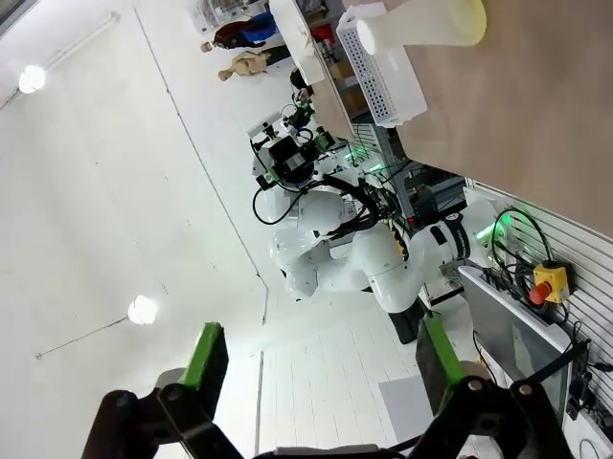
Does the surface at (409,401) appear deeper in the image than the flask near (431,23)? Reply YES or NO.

YES

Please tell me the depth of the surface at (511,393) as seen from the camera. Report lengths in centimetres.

8.5 centimetres

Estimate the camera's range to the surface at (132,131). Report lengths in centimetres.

401.7 centimetres

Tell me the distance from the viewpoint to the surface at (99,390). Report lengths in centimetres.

364.4 centimetres

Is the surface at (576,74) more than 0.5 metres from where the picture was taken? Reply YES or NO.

NO

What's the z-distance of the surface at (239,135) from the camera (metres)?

4.263 metres

